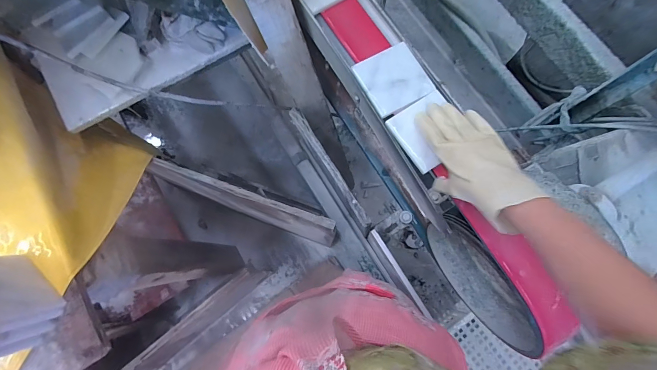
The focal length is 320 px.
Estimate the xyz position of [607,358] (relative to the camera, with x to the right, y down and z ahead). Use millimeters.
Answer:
(203, 126, 234)

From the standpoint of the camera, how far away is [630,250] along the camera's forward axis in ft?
2.38

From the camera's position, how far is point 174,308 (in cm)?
115.8

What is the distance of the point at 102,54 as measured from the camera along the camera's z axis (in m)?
0.57

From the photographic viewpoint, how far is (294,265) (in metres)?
1.21

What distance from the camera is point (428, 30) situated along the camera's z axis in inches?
54.94

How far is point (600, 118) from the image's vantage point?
77.4 cm

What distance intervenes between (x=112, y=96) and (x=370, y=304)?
0.57m

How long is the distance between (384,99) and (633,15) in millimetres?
995

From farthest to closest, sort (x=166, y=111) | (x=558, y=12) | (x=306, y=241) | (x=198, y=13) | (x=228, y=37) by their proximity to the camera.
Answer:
1. (x=166, y=111)
2. (x=306, y=241)
3. (x=558, y=12)
4. (x=228, y=37)
5. (x=198, y=13)

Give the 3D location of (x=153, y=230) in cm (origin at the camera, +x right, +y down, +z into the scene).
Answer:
(-51.0, 13.2, 94.0)

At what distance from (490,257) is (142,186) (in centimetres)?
93.9

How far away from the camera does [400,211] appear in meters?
0.76

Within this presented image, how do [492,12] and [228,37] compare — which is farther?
[492,12]

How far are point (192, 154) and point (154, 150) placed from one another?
1.599 feet

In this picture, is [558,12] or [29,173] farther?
[558,12]

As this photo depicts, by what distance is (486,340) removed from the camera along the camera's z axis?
942 millimetres

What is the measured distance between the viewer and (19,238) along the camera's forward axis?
1.508ft

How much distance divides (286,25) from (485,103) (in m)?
1.04

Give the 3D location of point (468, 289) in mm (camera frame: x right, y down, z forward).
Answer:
(307, 228, 707)

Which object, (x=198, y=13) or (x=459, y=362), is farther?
(x=198, y=13)

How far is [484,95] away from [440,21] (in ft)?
1.13

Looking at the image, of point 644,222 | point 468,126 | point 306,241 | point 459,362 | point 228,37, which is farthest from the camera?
point 306,241
